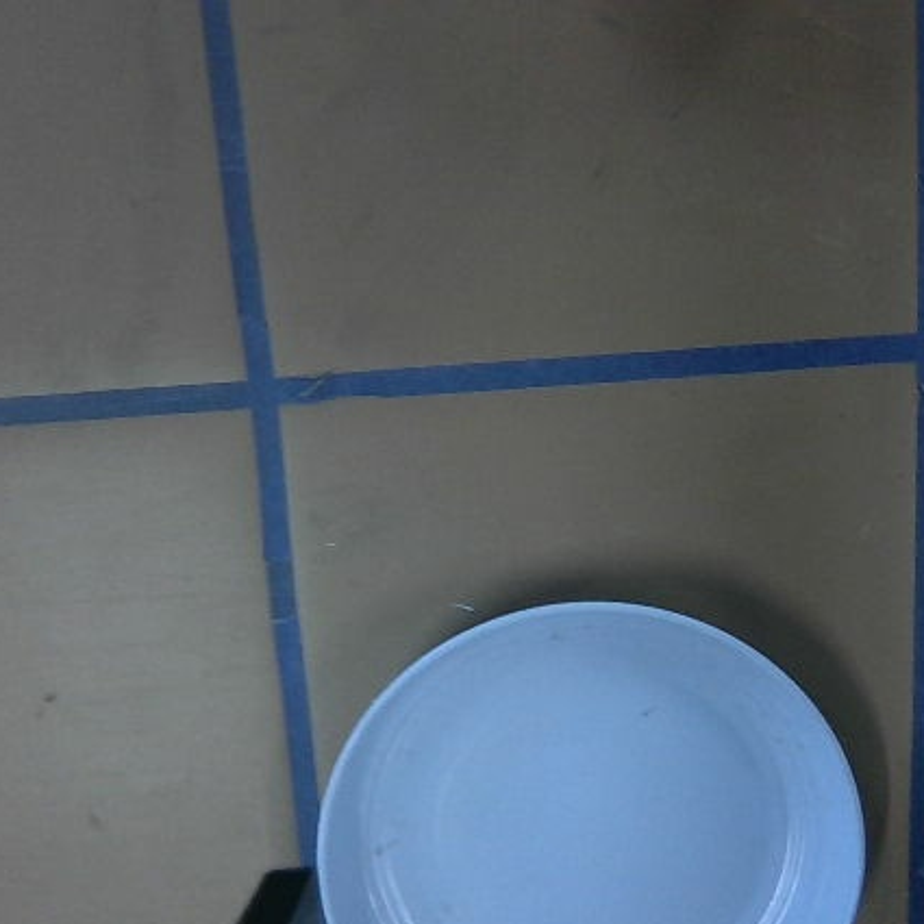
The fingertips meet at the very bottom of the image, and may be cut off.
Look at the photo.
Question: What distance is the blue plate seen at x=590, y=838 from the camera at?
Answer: 15.3 in

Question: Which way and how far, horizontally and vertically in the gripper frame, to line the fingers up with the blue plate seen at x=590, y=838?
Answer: 0.1 in to the right / 3.5 in down

